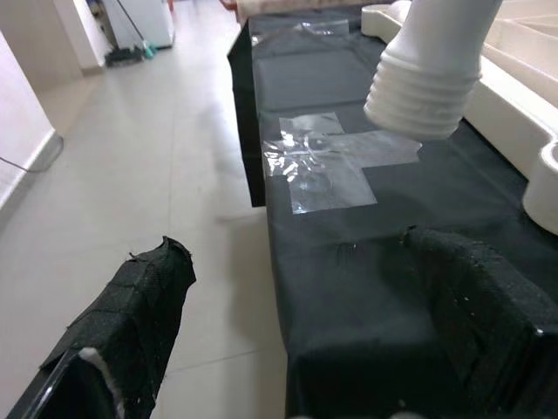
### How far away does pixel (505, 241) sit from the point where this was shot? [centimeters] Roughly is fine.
19 centimeters.

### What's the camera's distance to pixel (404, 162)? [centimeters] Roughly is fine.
25 centimeters.

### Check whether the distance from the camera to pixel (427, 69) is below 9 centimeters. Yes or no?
No.

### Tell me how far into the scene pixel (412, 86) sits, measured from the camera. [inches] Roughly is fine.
7 inches.

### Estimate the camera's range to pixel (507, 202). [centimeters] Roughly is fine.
21 centimeters.

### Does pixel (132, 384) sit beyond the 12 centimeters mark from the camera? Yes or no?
No.

